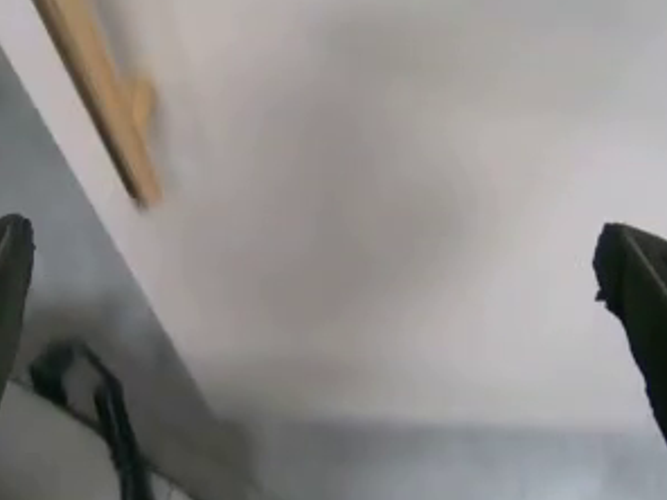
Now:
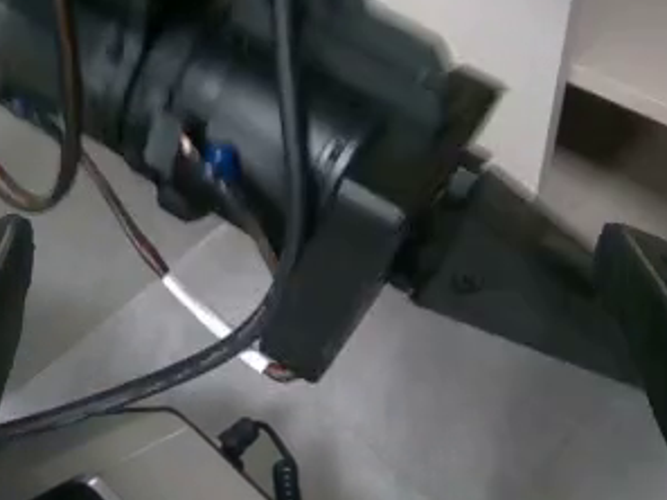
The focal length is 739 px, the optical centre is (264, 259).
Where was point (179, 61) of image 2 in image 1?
out of view
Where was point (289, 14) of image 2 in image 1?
out of view
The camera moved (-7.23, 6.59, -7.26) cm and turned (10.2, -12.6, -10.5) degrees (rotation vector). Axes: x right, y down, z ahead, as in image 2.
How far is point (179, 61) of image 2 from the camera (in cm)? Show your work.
Same point in image 1: out of view, so can't triangulate
Depth by eye ≈ 17.9 cm
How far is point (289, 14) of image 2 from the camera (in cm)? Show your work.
Same point in image 1: out of view, so can't triangulate
Depth by eye ≈ 15.9 cm
